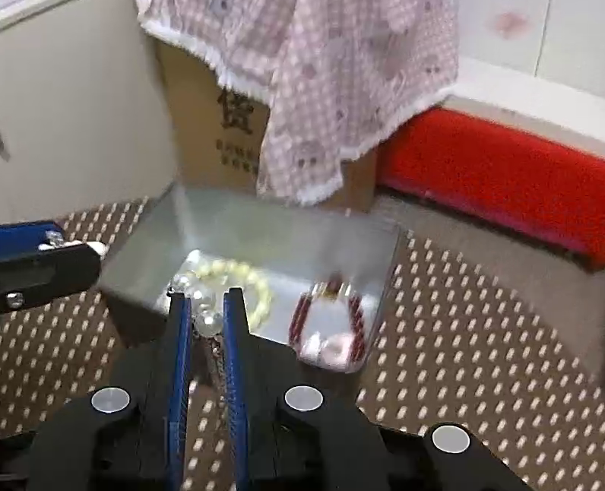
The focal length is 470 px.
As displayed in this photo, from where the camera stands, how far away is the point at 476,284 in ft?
1.029

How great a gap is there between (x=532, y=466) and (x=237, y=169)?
1.018 m

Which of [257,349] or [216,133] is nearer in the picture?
[257,349]

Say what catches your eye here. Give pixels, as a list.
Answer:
- yellow bracelet [250, 281]
- pearl chain [208, 319]
- red bracelet [334, 308]

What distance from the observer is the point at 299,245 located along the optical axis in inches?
11.44

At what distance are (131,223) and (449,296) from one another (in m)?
0.247

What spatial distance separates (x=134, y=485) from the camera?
0.062 metres

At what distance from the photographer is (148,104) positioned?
3.544 ft

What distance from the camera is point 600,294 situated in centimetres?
118.5

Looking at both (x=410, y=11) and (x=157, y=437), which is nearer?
(x=157, y=437)

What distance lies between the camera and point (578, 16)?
3.630ft

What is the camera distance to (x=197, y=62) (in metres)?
0.979

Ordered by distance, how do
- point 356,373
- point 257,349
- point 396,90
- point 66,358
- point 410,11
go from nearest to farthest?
point 257,349 < point 356,373 < point 66,358 < point 410,11 < point 396,90

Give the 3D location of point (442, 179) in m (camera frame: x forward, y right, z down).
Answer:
(1.310, 0.410, -0.179)

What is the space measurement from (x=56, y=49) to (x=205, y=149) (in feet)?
1.545

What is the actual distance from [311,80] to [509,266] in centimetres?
84.4

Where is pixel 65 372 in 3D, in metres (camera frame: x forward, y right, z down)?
(0.258, -0.142, 0.083)

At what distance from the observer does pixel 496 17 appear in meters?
1.244
